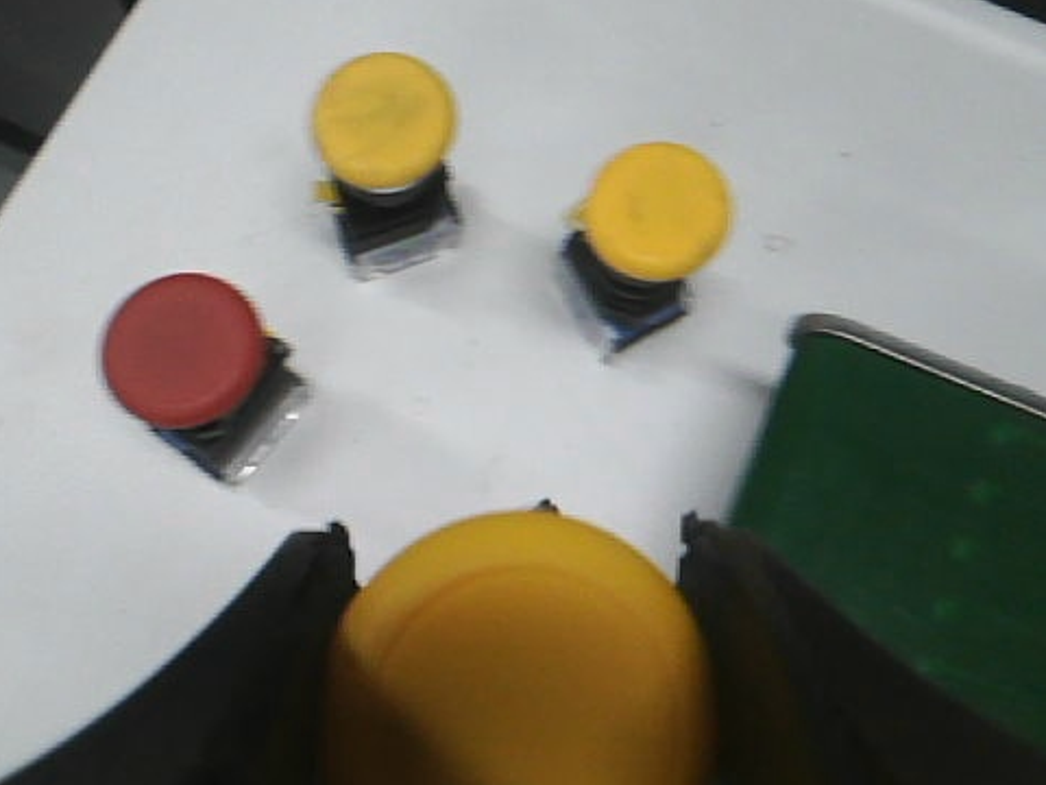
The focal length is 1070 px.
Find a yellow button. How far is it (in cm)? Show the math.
Location: (519, 698)
Endpoints: (327, 720), (709, 720)
Span in pixels = 709 - 327 = 382 px
Physical span: about 3.6 cm
Distance from the camera = focal length * physical span / span in pixels = 1070 * 3.6 / 382 = 10.1 cm
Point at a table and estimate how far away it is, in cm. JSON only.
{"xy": [728, 14], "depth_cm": 39.3}
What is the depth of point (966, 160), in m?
0.381
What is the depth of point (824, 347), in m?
0.285
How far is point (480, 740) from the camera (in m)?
0.097
